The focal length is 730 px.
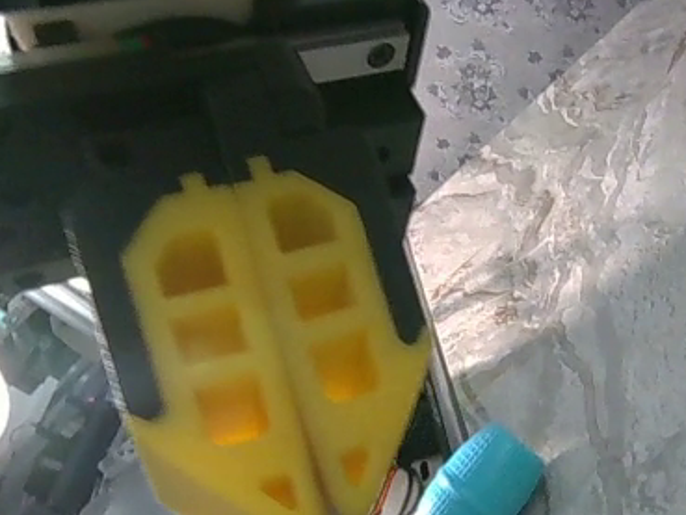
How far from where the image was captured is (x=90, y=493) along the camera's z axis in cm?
88.4

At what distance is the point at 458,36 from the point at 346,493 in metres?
0.621

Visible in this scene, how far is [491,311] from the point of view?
497 mm

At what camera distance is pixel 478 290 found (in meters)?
0.528

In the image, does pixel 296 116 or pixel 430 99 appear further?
pixel 430 99

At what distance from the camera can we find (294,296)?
11.8 centimetres

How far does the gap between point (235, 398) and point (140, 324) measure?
1.8cm

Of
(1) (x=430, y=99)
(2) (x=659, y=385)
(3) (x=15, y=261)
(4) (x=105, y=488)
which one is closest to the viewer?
(3) (x=15, y=261)

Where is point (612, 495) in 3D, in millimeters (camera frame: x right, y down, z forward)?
(126, 111, 326)

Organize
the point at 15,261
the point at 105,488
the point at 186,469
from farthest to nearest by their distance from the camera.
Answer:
1. the point at 105,488
2. the point at 15,261
3. the point at 186,469

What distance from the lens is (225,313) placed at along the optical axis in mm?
114

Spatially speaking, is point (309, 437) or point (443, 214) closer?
point (309, 437)

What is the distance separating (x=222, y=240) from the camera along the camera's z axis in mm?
117

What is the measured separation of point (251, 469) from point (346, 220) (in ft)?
0.141

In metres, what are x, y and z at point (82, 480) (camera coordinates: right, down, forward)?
(-0.321, 0.276, 0.885)

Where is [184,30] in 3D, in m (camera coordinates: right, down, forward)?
(-0.029, -0.042, 0.140)

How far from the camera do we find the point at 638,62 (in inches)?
22.21

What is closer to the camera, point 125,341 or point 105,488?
point 125,341

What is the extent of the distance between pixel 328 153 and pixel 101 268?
42 mm

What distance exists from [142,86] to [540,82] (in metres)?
0.620

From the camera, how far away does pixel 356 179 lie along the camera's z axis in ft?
0.411

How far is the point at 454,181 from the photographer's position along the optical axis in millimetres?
679

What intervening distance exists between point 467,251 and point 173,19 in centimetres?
45.7
